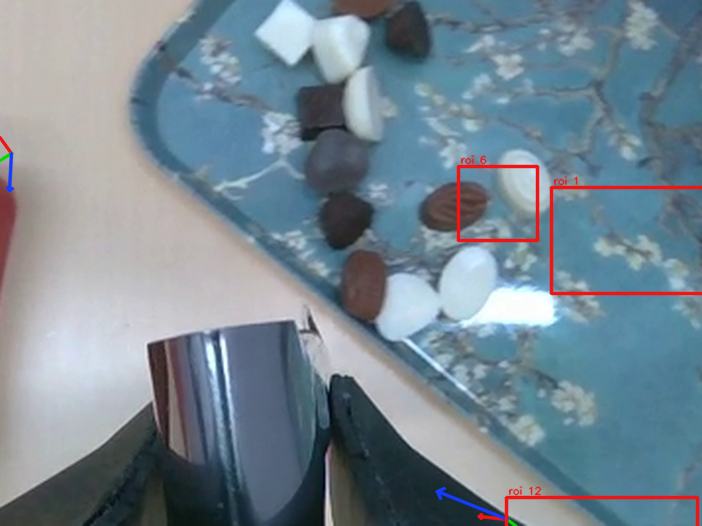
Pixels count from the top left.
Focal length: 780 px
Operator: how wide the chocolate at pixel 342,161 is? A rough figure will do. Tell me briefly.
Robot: About 29 millimeters, judging by the image.
